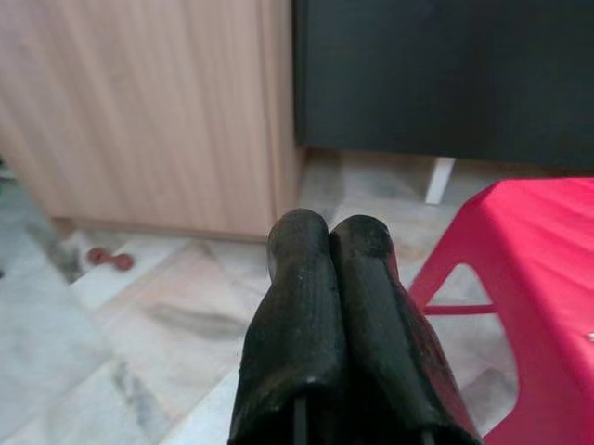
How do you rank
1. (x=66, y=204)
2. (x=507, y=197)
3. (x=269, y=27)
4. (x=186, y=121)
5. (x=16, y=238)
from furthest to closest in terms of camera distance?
(x=16, y=238), (x=66, y=204), (x=186, y=121), (x=269, y=27), (x=507, y=197)

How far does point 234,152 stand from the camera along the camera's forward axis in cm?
68.9

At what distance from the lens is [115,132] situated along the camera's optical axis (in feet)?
2.27

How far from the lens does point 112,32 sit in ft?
1.83

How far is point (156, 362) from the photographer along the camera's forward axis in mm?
736

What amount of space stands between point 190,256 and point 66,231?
32.7cm

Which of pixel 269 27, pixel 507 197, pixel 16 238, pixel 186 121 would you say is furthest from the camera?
pixel 16 238

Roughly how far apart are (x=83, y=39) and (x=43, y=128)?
230mm

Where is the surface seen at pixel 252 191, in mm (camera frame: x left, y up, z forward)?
(87, 62, 752)

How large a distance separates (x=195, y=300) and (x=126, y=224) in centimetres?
25.0

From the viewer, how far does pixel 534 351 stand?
12.28 inches

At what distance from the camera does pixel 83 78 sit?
62.1cm

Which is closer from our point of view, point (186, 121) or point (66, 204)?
point (186, 121)

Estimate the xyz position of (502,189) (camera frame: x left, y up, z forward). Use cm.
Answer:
(-22.7, 3.7, 41.5)

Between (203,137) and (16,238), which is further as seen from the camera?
(16,238)

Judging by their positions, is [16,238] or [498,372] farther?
[16,238]

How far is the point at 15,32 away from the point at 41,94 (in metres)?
0.10

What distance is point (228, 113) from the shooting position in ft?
2.07

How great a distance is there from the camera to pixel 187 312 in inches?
31.94

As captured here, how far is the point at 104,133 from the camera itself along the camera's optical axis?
2.298ft

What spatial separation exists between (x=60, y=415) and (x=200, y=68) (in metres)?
0.65

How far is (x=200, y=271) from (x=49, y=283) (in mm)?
343

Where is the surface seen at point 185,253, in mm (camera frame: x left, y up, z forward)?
(272, -75, 924)
